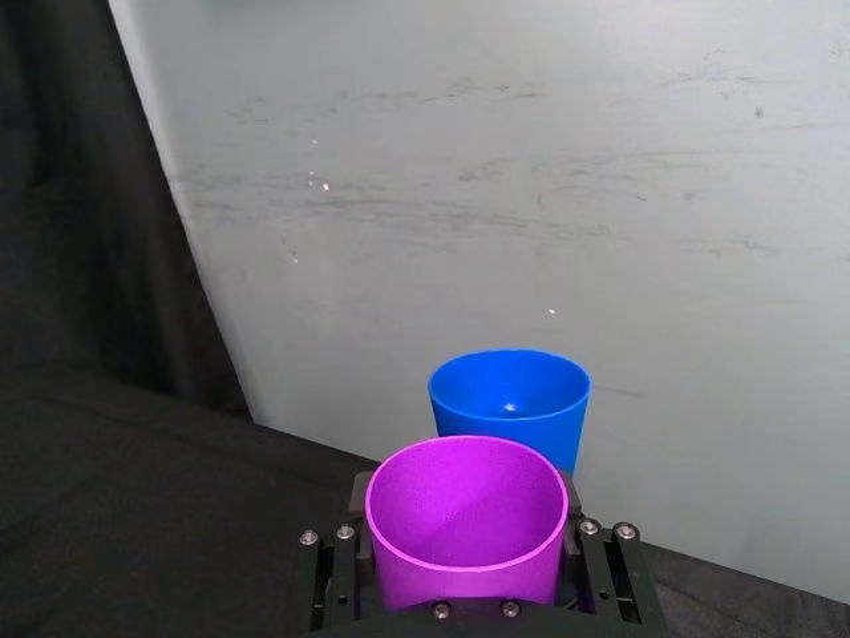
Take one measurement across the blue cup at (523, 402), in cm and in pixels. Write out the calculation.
Actual size ≈ 5.9 cm
Edges: (432, 374), (583, 421)
Size in pixels = sqrt((583 - 432)^2 + (421 - 374)^2) = 158 px
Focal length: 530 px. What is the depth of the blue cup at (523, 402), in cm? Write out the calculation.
Depth = focal length * actual size / size in pixels = 530 * 5.9 / 158 = 19.8 cm
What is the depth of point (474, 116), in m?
0.572
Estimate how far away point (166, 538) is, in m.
0.386
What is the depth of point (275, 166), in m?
0.758
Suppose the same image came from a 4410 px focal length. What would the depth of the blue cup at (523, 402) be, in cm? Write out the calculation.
Depth = focal length * actual size / size in pixels = 4410 * 5.9 / 158 = 164.7 cm
